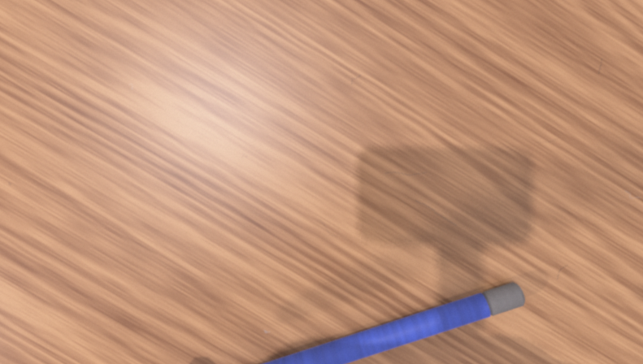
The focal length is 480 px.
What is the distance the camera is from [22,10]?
0.155 m

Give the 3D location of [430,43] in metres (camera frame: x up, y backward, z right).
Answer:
(0.046, -0.156, 0.036)

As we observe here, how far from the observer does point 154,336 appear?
0.531ft

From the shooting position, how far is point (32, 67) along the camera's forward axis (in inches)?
6.13

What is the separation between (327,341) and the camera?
6.39 inches

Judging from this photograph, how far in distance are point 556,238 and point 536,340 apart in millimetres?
36

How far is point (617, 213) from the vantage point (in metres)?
0.160

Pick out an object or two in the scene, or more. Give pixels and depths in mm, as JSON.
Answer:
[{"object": "pen", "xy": [399, 331], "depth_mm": 154}]

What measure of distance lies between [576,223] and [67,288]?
17.3 centimetres

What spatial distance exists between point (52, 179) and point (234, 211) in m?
0.061

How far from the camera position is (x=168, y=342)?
0.532 feet

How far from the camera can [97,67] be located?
15.6 cm

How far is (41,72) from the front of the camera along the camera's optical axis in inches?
6.14

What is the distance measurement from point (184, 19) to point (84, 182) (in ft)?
0.207

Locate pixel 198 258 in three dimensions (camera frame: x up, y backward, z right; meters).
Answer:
(-0.026, -0.160, -0.041)
